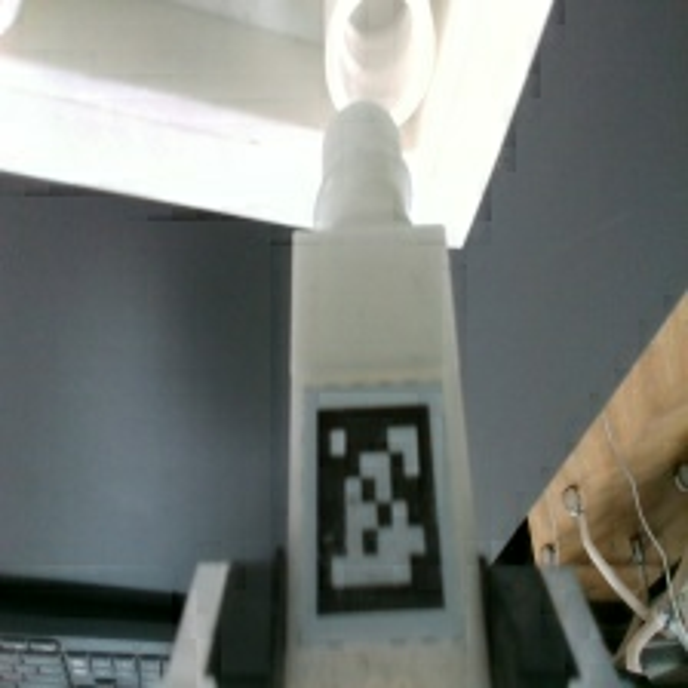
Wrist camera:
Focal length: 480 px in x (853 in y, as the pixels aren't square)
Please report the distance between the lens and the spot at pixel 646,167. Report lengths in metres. Roughly 0.215 metres.
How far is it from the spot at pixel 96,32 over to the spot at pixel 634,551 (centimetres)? Roughly 236.3 centimetres.
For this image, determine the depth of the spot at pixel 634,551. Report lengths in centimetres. Close to 205.5 centimetres.
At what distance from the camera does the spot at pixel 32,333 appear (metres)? Roughly 0.239 metres.
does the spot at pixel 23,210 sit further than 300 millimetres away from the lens nope
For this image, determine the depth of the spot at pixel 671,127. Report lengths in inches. It's roughly 8.1 inches from the lens.
